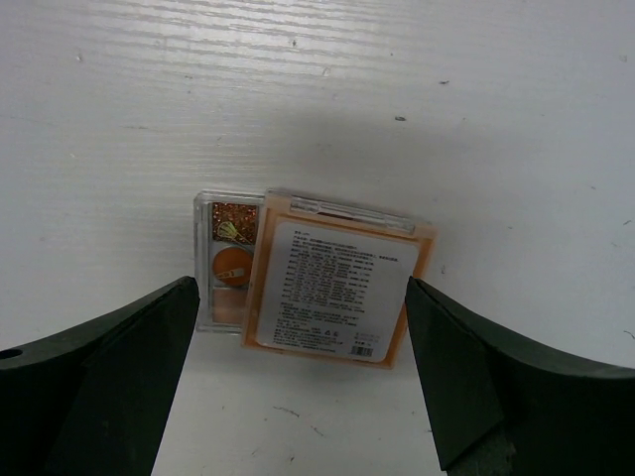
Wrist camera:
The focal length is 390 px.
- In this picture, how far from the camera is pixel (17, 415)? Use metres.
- Maybe 0.061 metres.
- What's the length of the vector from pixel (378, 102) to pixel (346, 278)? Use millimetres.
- 73 millimetres
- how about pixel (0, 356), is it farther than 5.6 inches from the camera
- no
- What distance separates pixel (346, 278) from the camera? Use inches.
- Approximately 6.3 inches.
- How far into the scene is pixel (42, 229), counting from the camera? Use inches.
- Roughly 6.7 inches.
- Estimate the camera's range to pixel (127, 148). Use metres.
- Close to 0.159 metres.
